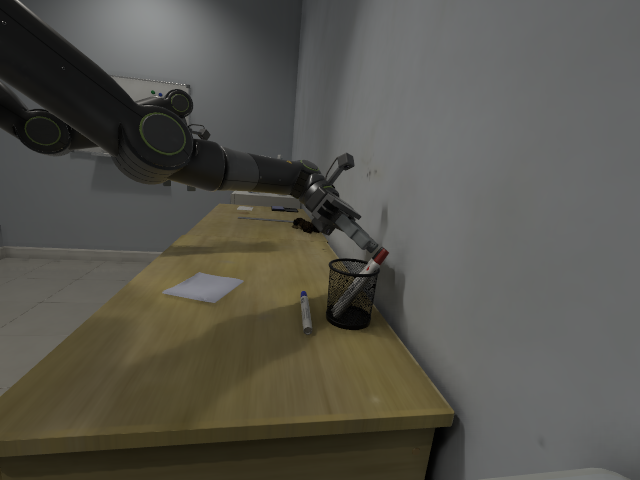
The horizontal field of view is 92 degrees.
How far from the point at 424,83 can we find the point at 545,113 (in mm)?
253

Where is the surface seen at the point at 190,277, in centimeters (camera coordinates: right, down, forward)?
(-27.8, 8.1, 66.9)

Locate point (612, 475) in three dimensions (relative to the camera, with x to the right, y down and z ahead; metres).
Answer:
(0.171, 0.138, 0.182)

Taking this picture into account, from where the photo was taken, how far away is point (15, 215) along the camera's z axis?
2.62 m

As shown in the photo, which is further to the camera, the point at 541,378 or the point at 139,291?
the point at 139,291

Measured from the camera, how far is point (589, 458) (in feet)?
0.73

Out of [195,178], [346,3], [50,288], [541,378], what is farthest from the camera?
[50,288]

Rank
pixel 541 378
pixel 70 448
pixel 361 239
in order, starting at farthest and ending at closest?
pixel 361 239
pixel 70 448
pixel 541 378

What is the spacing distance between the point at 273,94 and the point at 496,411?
9.439ft

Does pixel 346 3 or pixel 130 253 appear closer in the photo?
pixel 346 3

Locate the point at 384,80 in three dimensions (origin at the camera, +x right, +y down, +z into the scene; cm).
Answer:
(13.5, -33.4, 65.2)

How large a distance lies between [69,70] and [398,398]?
0.54 m

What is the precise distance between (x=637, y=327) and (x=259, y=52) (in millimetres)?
3020

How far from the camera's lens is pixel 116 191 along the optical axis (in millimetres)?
2706

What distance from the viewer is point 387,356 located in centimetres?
44.9

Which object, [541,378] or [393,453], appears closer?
[541,378]

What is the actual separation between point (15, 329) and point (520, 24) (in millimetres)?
2410

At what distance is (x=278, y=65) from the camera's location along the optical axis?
2.68 m

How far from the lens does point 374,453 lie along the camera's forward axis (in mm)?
370

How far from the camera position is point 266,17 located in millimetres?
2577

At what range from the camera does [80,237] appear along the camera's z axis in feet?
9.01

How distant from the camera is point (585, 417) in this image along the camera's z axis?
225 mm

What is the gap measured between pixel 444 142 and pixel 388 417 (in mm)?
348
